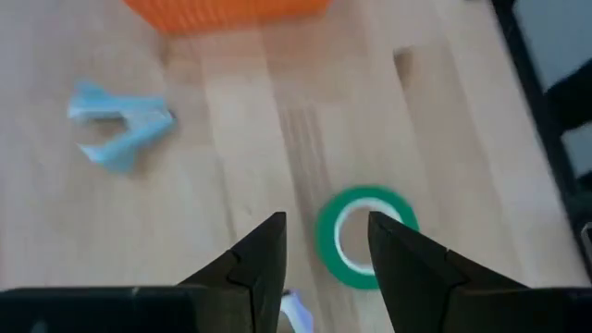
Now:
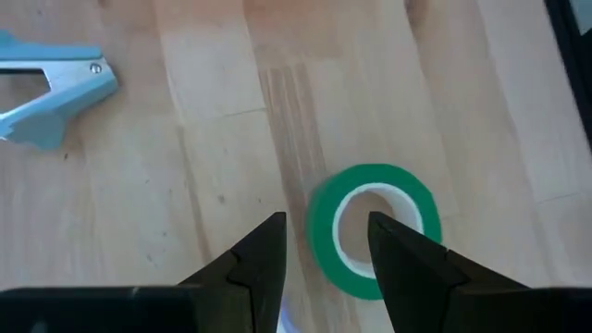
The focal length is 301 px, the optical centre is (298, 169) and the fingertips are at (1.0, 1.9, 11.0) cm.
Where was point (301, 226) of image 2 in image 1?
[311, 234]
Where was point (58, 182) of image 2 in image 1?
[129, 198]
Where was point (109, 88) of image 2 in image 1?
[169, 128]
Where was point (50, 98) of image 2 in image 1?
[127, 135]
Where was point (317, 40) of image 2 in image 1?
[324, 88]
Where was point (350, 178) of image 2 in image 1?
[350, 195]
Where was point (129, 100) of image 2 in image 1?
[182, 136]
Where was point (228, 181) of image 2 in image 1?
[254, 197]
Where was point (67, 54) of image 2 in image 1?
[140, 104]
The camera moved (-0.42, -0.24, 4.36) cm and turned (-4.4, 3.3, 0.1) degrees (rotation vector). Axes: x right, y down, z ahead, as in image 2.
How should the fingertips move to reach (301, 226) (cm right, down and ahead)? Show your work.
Same point in image 1: (311, 234)
Lens distortion: small
Corrected for the turn = (311, 234) rotated by (4.4, -3.3, -0.1) degrees = (294, 210)
Disparity in y = 210 - 226 = -16 px
Pixels from centre = 210 - 169 = 41 px
Depth = (focal length · move down - pixels from centre · move ahead) / disparity = (301 · (-0.24) - 41 · 4.36) / (-16) = (-72.24 - 178.76) / (-16) = -251 / (-16) = 15.7 cm
Right of the camera = (x - centre x) · depth / focal length = (301 - 298) · 15.7 / 301 = 0.2 cm
Down from the camera = (y - centre y) · depth / focal length = (226 - 169) · 15.7 / 301 = 3.0 cm
From the fingertips = (right, down, depth) - fingertips = (0.2, 3.0, 15.7) - (1.0, 1.9, 11.0) = (-0.8, 1.1, 4.7) cm
If I closed now, would that point be between the fingertips? no
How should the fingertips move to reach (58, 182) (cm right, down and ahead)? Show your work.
Same point in image 1: (129, 198)
Lens distortion: small
Corrected for the turn = (129, 198) rotated by (4.4, -3.3, -0.1) degrees = (106, 176)
Disparity in x = 106 - 58 = 48 px
Pixels from centre = 106 - 298 = -192 px
Depth = (focal length · move right - pixels from centre · move ahead) / disparity = (301 · (-0.42) - (-192) · 4.36) / 48 = (-126.42 - (-837.12)) / 48 = 710.7 / 48 = 14.8 cm
Right of the camera ≈ -12.0 cm
Down from the camera ≈ 0.6 cm
From the fingertips = (right, down, depth) - fingertips = (-12.0, 0.6, 14.8) - (1.0, 1.9, 11.0) = (-13.0, -1.3, 3.8) cm
If I closed now, would that point be between the fingertips? no
